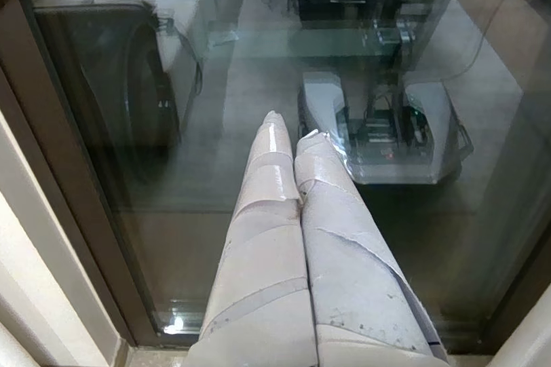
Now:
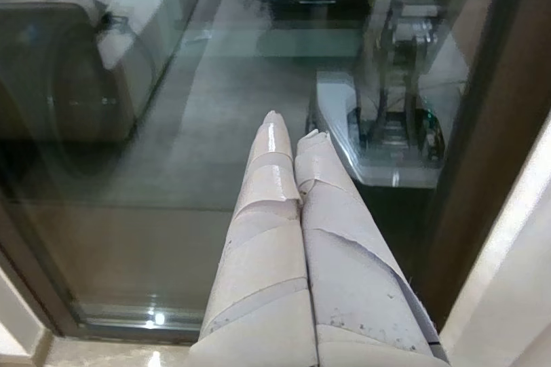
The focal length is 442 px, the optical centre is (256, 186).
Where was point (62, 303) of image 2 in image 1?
[145, 312]
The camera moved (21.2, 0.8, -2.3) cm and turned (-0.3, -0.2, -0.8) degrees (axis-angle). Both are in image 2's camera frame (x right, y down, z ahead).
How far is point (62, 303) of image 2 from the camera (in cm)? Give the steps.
Same point in image 1: (145, 312)
Lens distortion: small
Corrected for the turn = (145, 312) rotated by (0.3, 0.2, 0.8) degrees = (145, 308)
Parallax in x = 145 − 62 = 83 px
Pixels from centre = 145 − 256 = -111 px
Depth = (focal length × move right − pixels from centre × move ahead) ÷ parallax = (442 × 21.2 − (-111) × (-2.3)) ÷ 83 = (9370.4 − 255.3) ÷ 83 = 9115.1 ÷ 83 = 109.8 cm
